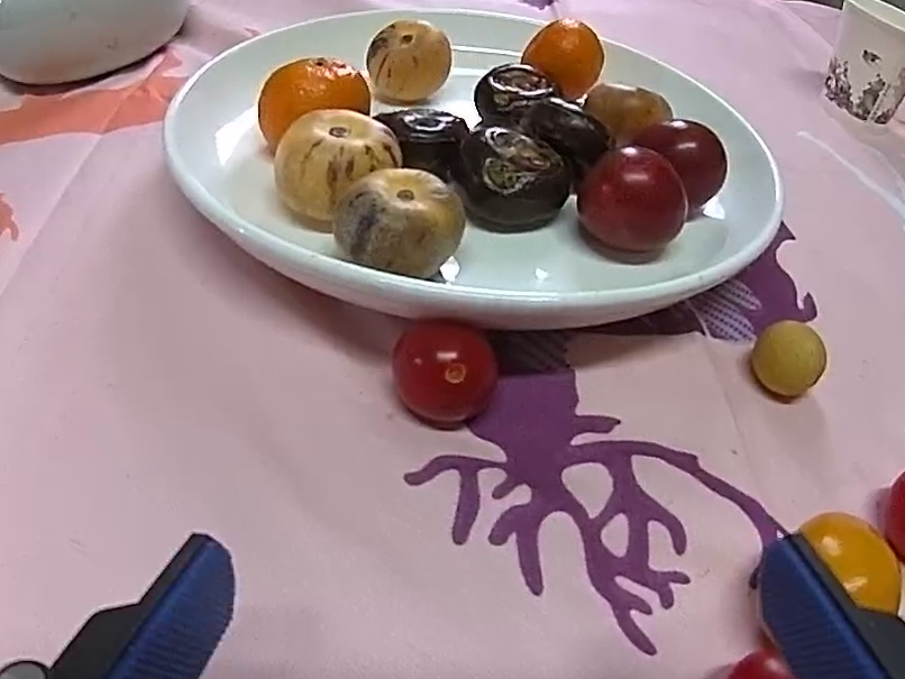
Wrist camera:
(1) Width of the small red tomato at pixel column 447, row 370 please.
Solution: 2.8 cm
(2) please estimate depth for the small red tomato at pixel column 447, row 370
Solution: 18.5 cm
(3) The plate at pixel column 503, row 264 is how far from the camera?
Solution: 24.0 cm
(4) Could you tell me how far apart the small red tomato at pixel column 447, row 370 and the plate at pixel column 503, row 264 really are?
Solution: 6.7 cm
